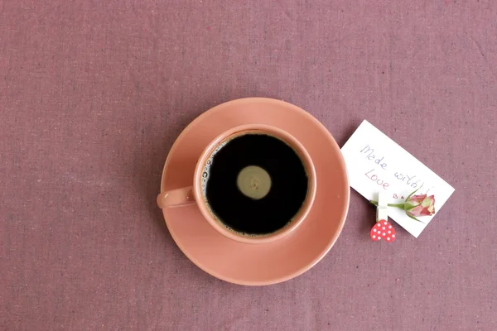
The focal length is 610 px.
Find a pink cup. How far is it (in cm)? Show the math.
Position in the image: (200, 200)
Endpoints: (157, 202), (315, 170)
Apparent size = √((315 − 157)² + (202 − 170)²) = 161 px
Physical size ≈ 11.7 cm
Depth = focal length × physical size / apparent size = 610 × 11.7 / 161 = 44.3 cm
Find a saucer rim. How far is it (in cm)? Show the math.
Position in the image: (341, 216)
Endpoints: (248, 97), (280, 282)
Apparent size = √((280 − 248)² + (282 − 97)²) = 188 px
Physical size ≈ 14.6 cm
Depth = focal length × physical size / apparent size = 610 × 14.6 / 188 = 47.4 cm
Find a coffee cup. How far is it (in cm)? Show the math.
Position in the image: (250, 184)
Endpoints: (157, 199), (315, 174)
Apparent size = √((315 − 157)² + (199 − 174)²) = 160 px
Physical size ≈ 12.2 cm
Depth = focal length × physical size / apparent size = 610 × 12.2 / 160 = 46.5 cm
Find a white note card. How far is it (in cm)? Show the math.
Position in the image: (391, 175)
Endpoints: (349, 139), (436, 213)
Apparent size = √((436 − 349)² + (213 − 139)²) = 114 px
Physical size ≈ 9.6 cm
Depth = focal length × physical size / apparent size = 610 × 9.6 / 114 = 51.4 cm
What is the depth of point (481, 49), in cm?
52.6
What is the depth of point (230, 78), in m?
0.514
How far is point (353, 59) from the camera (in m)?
0.519
